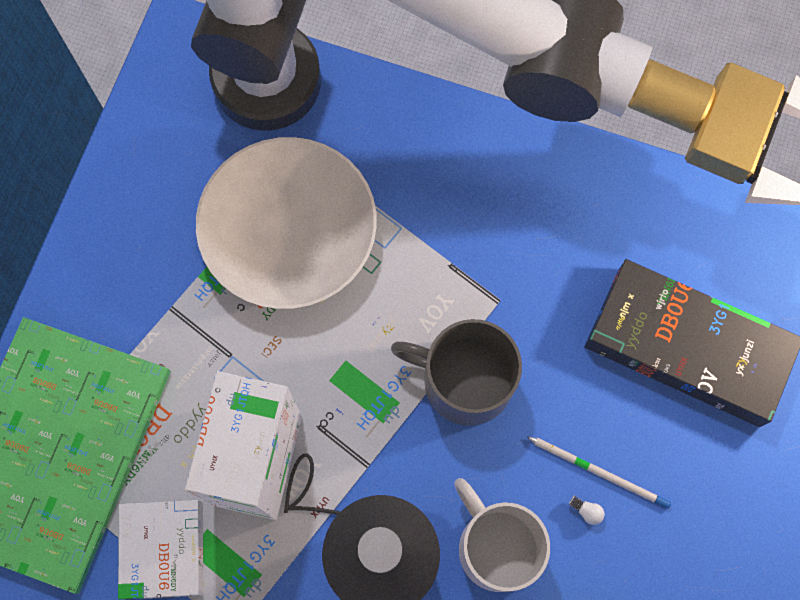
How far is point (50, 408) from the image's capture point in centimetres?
108.6

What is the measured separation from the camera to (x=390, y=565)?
0.764 m

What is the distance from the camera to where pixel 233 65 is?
3.486 ft

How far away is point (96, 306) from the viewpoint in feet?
3.710

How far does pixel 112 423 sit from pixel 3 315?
581 mm

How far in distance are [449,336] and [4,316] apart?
789 mm

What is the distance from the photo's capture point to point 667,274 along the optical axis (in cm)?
114.3

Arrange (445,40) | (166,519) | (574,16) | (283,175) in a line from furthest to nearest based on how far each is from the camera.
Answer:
(445,40), (283,175), (166,519), (574,16)

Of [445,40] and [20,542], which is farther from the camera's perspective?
[445,40]

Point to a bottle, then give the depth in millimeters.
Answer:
(381, 551), 767 millimeters

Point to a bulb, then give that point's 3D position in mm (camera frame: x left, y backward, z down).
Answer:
(588, 510), at (-177, -1064, 198)

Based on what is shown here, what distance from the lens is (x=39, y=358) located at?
1.099 meters

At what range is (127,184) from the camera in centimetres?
116.5

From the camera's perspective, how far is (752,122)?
988mm

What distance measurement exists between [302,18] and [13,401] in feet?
4.399

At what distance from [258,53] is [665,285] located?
44.5 cm

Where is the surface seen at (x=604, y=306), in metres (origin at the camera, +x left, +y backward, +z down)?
(-0.198, -1.096, 0.006)

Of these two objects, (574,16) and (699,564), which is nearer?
(574,16)

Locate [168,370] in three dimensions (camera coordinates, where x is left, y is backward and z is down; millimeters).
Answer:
(225, -1101, 68)
